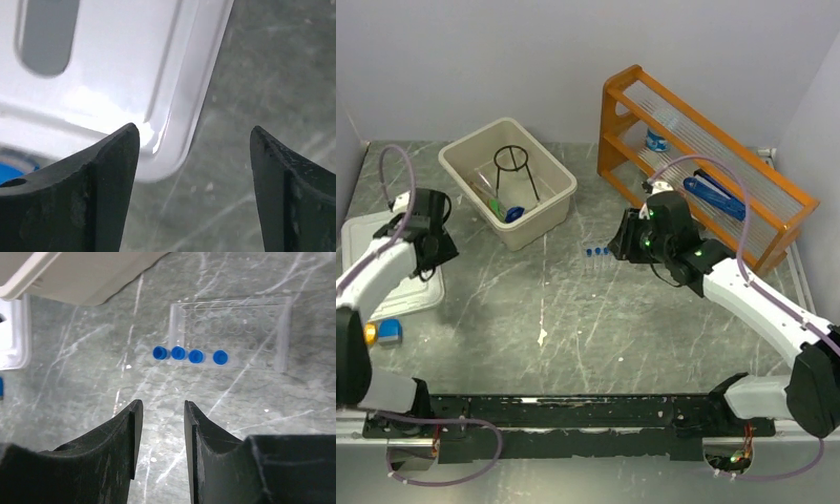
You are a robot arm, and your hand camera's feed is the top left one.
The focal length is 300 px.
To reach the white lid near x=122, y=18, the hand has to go left.
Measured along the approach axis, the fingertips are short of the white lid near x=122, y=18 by three inches.
